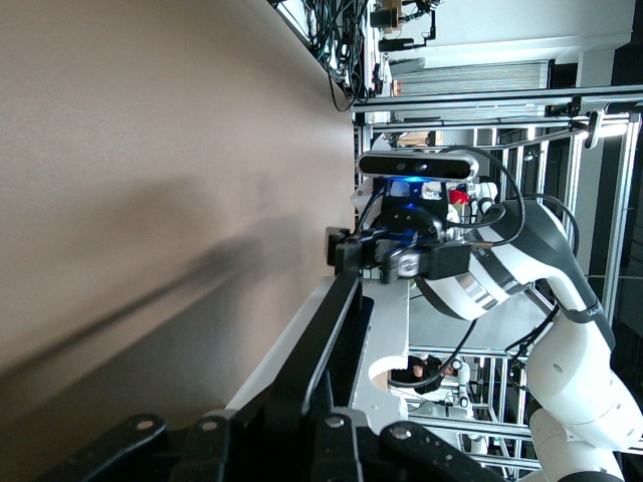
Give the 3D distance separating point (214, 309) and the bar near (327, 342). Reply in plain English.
Going straight from point (214, 309) to the bar near (327, 342) covers 0.282 m.
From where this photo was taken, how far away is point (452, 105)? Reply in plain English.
Point (452, 105) lies at roughly 1.258 m from the camera.
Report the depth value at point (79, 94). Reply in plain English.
The estimated depth of point (79, 94) from the camera is 0.238 m.
